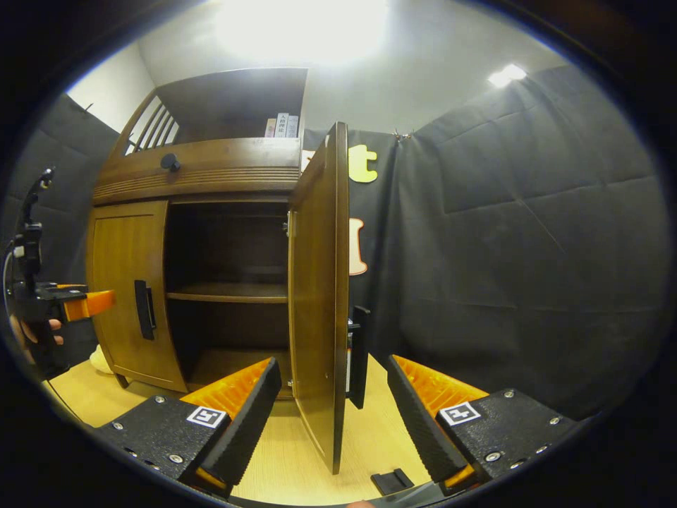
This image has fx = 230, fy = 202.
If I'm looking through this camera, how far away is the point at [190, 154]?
0.38 m
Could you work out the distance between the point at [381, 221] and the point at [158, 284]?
1.16 m
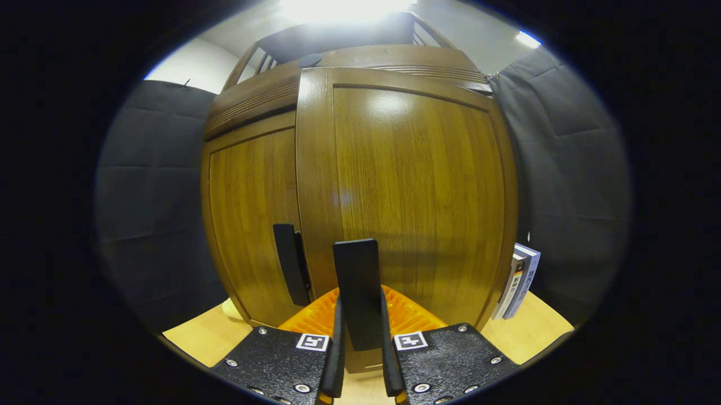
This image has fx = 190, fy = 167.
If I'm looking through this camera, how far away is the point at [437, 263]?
0.15 m
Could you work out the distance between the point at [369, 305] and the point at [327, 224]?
0.08 m
